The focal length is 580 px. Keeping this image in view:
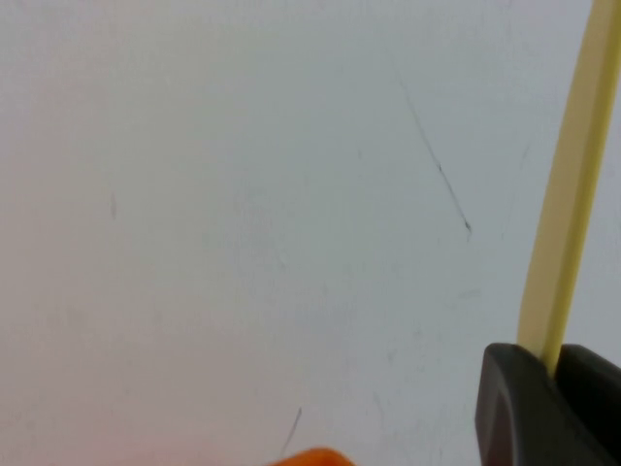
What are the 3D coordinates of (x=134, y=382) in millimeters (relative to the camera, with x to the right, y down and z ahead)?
(-69, 56, 235)

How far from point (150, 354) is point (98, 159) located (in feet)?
0.272

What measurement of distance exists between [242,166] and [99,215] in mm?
59

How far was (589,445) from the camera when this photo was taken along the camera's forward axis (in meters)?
0.076

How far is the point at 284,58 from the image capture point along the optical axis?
23.1 cm

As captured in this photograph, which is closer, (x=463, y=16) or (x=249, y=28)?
(x=249, y=28)

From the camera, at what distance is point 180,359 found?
0.247 m

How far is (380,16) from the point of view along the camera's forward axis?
0.827 ft

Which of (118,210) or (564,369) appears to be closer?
(564,369)

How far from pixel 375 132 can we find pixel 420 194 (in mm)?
52

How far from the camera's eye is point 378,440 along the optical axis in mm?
358

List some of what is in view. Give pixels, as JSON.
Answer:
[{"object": "knife", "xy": [571, 185]}]

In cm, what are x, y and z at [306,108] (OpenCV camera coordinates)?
(0.0, -5.6, 24.5)

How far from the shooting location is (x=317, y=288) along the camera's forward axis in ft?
0.944

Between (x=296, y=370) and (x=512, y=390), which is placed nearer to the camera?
(x=512, y=390)

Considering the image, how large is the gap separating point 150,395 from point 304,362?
0.084m

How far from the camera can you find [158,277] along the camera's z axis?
22.6 centimetres

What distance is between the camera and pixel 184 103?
0.210 meters
